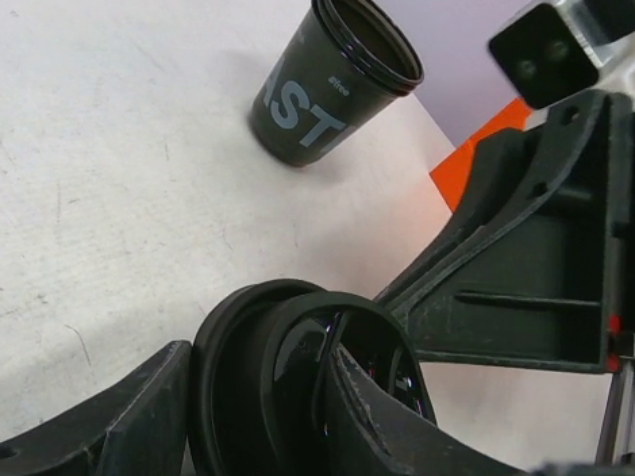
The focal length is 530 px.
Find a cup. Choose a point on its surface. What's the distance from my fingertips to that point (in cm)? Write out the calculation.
Where the fingertips would meet: pixel (256, 358), depth ≈ 14.9 cm
Cup: pixel (347, 61), depth ≈ 31.5 cm
Ahead = object depth − fingertip depth = 31.5 − 14.9 = 16.6 cm
Right of the fingertips ≈ 4.9 cm
Down from the fingertips ≈ -15.7 cm
Straight-line distance = √(ahead² + right² + down²) = √(16.6² + 4.9² + (-15.7)²) = 23.4 cm
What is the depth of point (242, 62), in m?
0.428
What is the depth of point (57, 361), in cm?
21.3
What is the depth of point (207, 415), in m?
0.131
